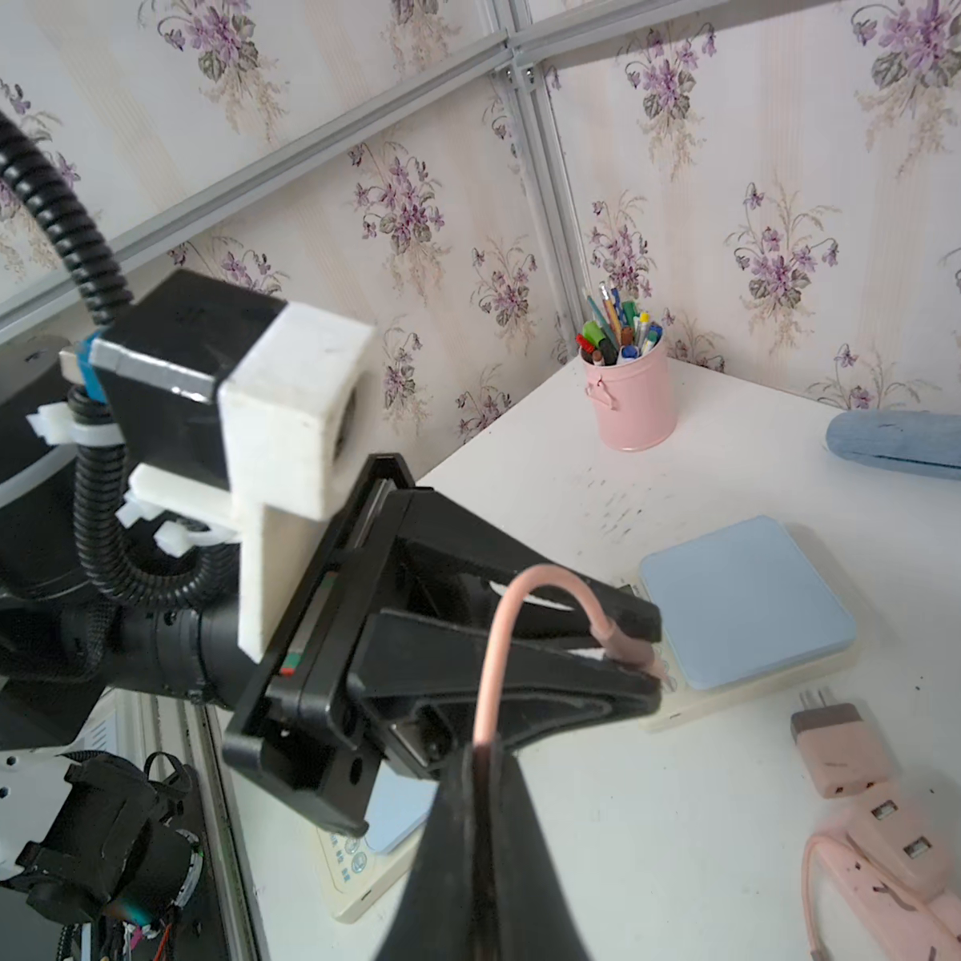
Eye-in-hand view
Seen from the camera, the pen cup lies at a depth of 59.2 centimetres.
The breadth of the pen cup is about 8.7 centimetres.
